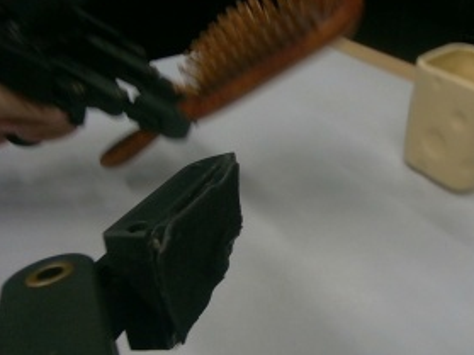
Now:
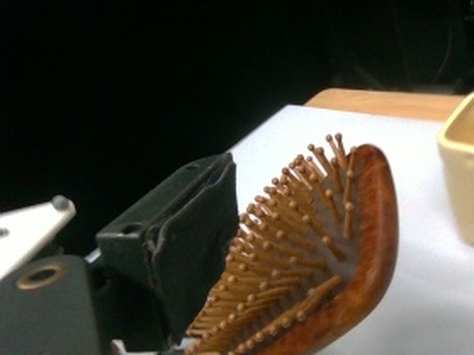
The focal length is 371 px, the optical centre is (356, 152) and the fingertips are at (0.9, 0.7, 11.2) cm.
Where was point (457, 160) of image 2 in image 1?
[428, 81]
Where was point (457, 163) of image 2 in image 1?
[427, 84]
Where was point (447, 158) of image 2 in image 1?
[420, 79]
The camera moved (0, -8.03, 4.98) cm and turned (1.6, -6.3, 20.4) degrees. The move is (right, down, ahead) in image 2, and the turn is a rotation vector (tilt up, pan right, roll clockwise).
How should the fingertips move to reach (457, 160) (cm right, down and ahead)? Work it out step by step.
Same point in image 1: (428, 81)
Lens distortion: small
Corrected for the turn = (428, 81) rotated by (-1.6, 6.3, -20.4) degrees = (442, 62)
Shift in y = 62 − 160 = -98 px
Pixels from centre = 62 − 152 = -90 px
Depth = (focal length × move down − pixels from centre × move ahead) ÷ shift = (371 × (-8.03) − (-90) × 4.98) ÷ (-98) = (-2979.13 − (-448.2)) ÷ (-98) = -2530.93 ÷ (-98) = 25.8 cm
Right of the camera = (x − centre x) × depth ÷ focal length = (457 − 356) × 25.8 ÷ 371 = 7.0 cm
Down from the camera = (y − centre y) × depth ÷ focal length = (160 − 152) × 25.8 ÷ 371 = 0.6 cm
From the fingertips = (right, down, depth) − fingertips = (7.0, 0.6, 25.8) − (0.9, 0.7, 11.2) = (6.1, -0.1, 14.6) cm
Would the fingertips close on that exact spot? no
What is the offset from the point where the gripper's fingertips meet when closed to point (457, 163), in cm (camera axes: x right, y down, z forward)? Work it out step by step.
Same point in image 1: (427, 84)
Lens distortion: small
Corrected for the turn = (427, 84) rotated by (-1.6, 6.3, -20.4) degrees = (442, 65)
Shift in y = 65 − 163 = -98 px
Pixels from centre = 65 − 152 = -87 px
Depth = (focal length × move down − pixels from centre × move ahead) ÷ shift = (371 × (-8.03) − (-87) × 4.98) ÷ (-98) = (-2979.13 − (-433.26)) ÷ (-98) = -2545.87 ÷ (-98) = 26.0 cm
Right of the camera = (x − centre x) × depth ÷ focal length = (457 − 356) × 26.0 ÷ 371 = 7.1 cm
Down from the camera = (y − centre y) × depth ÷ focal length = (163 − 152) × 26.0 ÷ 371 = 0.8 cm
From the fingertips = (right, down, depth) − fingertips = (7.1, 0.8, 26.0) − (0.9, 0.7, 11.2) = (6.2, 0.1, 14.8) cm
Would the fingertips close on that exact spot? no
